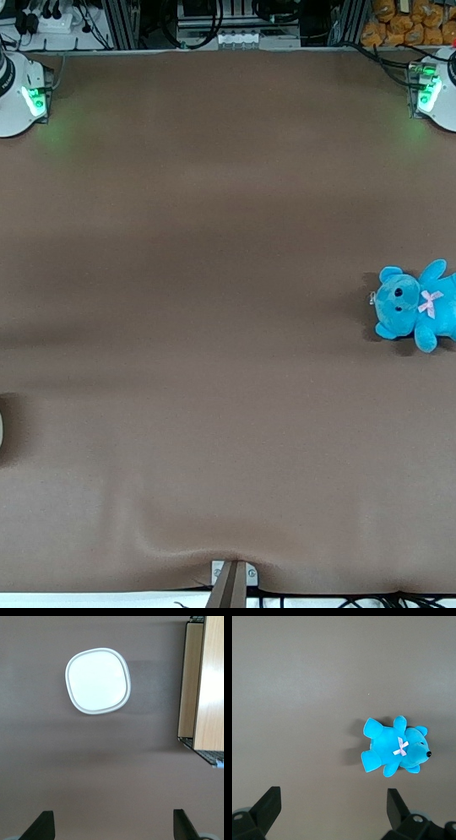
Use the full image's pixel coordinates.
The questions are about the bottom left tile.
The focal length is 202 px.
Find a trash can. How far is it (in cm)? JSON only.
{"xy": [98, 680], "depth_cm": 41.0}
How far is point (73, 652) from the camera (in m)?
0.534
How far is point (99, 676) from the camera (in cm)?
40.9
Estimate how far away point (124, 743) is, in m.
0.571
